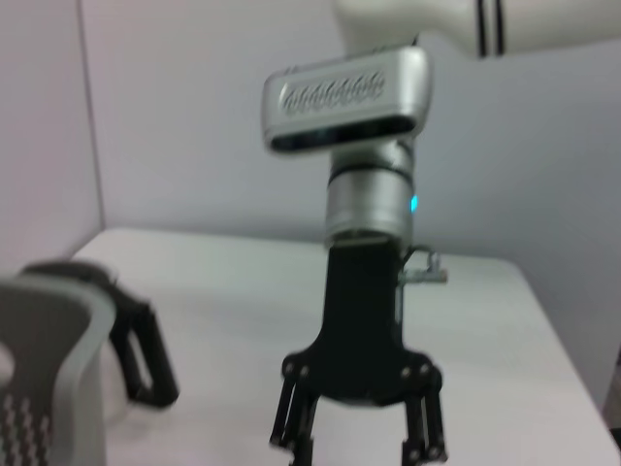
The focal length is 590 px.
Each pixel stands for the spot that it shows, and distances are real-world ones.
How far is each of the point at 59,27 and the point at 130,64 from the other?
92 mm

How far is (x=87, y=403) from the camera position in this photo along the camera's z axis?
24.6cm

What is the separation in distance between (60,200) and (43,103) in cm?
11.9

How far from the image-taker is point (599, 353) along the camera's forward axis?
0.917 metres

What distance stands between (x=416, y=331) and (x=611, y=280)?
1.299ft

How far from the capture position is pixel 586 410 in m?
0.528

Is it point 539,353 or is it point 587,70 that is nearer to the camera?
point 539,353

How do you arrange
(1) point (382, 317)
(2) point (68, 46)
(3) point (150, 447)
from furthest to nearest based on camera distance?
(2) point (68, 46) > (3) point (150, 447) > (1) point (382, 317)

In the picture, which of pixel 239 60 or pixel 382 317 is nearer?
pixel 382 317

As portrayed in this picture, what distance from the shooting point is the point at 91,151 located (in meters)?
0.811

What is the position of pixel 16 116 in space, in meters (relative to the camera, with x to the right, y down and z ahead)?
(-0.306, -0.129, 0.635)

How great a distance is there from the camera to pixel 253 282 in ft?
2.398

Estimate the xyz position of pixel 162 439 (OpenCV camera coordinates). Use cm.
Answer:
(-11.2, 16.0, 47.2)

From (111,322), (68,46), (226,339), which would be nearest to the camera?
(111,322)

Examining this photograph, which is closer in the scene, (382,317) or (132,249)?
(382,317)

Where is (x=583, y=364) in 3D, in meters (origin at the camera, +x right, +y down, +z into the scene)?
(0.433, 0.198, 0.927)

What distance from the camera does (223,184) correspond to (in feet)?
2.733

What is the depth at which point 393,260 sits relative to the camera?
34.2 centimetres

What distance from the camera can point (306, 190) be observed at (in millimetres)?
831

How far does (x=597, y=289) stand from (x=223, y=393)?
2.001 ft

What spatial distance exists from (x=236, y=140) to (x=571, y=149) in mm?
446

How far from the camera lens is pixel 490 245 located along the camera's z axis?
2.800 feet

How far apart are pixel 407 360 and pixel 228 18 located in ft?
1.865
